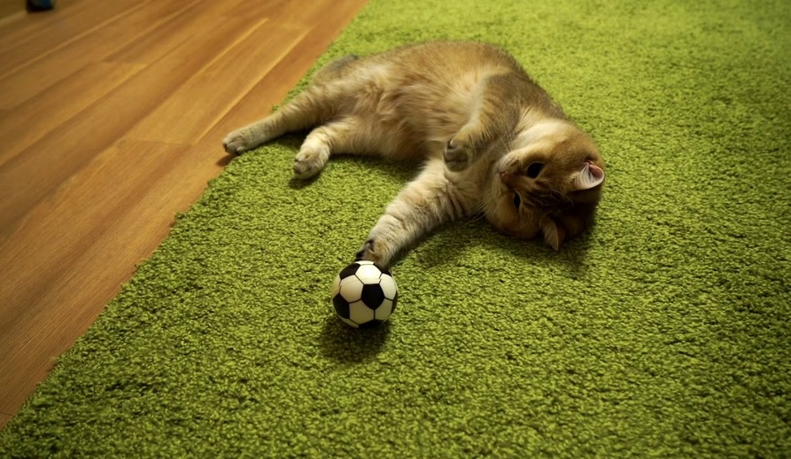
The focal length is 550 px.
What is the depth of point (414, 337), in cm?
47.7
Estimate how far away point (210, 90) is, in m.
0.812
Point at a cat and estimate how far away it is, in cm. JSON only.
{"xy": [449, 140], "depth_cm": 61.2}
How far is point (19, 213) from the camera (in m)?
0.598
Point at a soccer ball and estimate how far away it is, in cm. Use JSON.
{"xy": [364, 294], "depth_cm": 45.3}
